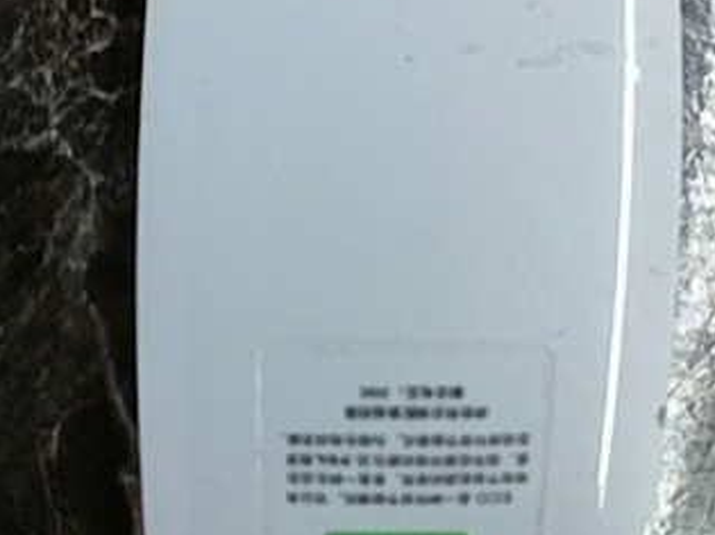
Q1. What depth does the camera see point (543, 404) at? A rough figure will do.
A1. Approximately 0.07 meters

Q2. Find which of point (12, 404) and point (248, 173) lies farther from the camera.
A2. Point (12, 404)

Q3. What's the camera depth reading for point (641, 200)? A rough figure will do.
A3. Approximately 0.07 meters

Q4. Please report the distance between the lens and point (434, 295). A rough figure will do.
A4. Approximately 0.07 meters

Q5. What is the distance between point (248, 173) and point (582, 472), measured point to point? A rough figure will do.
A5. Approximately 0.04 meters

